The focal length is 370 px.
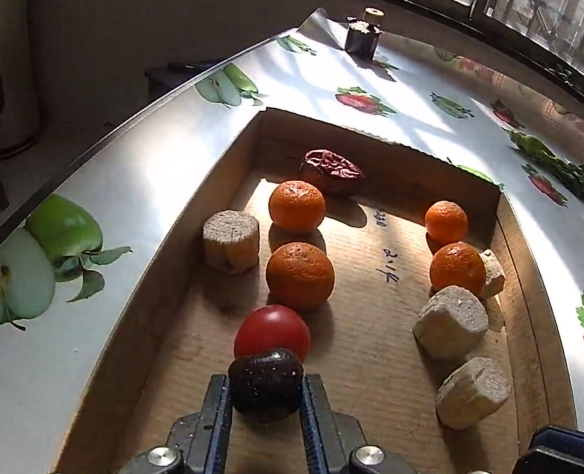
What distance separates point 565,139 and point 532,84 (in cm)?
70.1

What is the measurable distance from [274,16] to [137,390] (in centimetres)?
140.8

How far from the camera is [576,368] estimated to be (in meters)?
0.197

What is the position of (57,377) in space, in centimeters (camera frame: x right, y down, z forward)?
(-10.2, 5.8, 12.7)

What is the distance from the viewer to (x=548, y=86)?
1064 millimetres

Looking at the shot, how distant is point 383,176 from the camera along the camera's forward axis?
27.4 cm

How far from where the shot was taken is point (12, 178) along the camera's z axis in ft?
4.289

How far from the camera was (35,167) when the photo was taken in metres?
1.385

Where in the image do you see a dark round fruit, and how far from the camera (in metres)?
[266, 384], 0.109 metres

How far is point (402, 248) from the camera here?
235 millimetres

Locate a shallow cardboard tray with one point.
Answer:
(172, 251)

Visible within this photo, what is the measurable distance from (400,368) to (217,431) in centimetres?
11.3

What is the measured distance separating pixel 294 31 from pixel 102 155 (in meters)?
0.528

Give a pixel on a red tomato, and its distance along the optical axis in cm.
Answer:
(271,332), 14.0 cm

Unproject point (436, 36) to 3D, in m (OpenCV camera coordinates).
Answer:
(0.521, -0.733, 1.113)

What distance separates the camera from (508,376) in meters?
0.180

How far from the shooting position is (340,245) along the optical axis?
0.731 ft

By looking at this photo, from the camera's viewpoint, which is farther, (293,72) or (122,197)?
(293,72)

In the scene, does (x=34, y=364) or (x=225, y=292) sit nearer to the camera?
(x=34, y=364)

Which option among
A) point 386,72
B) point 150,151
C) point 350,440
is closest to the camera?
point 350,440
